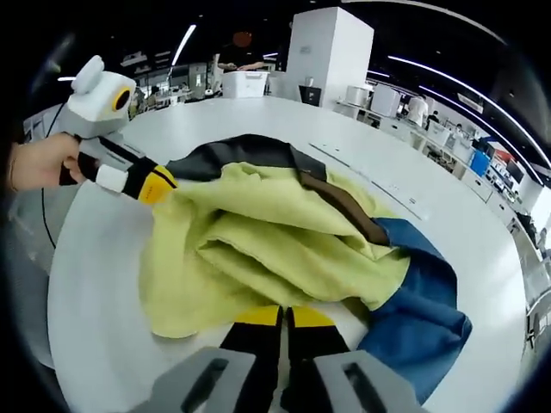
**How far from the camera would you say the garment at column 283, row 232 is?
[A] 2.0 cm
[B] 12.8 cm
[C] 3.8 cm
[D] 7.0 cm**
B

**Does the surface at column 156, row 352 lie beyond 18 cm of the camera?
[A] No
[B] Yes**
A

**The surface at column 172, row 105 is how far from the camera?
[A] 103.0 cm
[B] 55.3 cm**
A

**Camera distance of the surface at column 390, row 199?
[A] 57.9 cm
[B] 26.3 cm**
B

